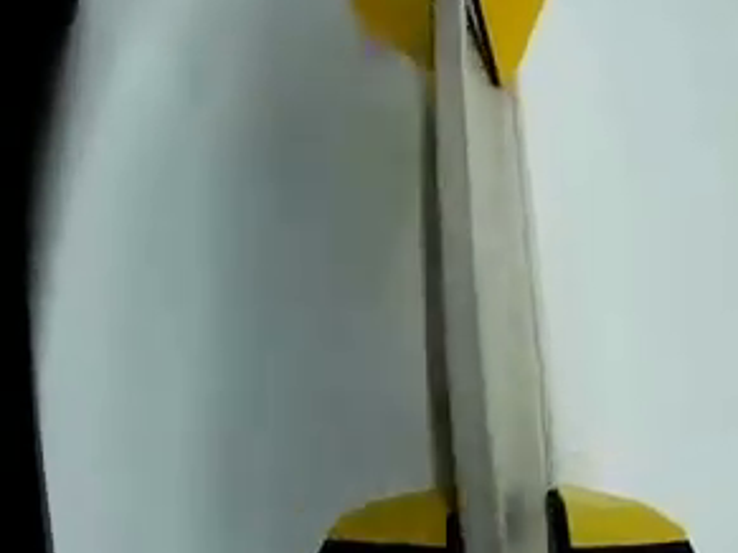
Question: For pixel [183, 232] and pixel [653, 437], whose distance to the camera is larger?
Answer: pixel [183, 232]

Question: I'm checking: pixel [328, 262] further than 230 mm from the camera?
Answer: nope

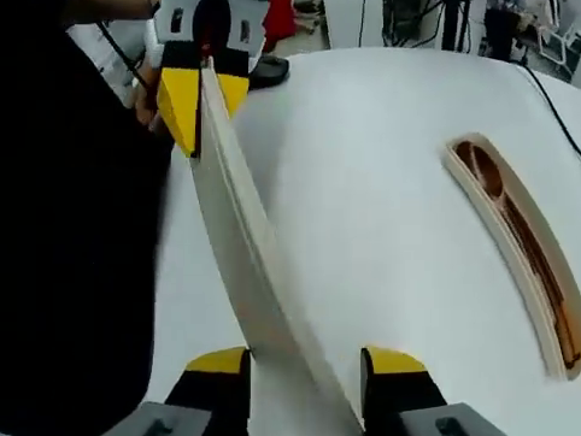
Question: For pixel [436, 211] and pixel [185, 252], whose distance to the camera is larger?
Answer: pixel [185, 252]

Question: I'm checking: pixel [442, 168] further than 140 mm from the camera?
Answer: yep

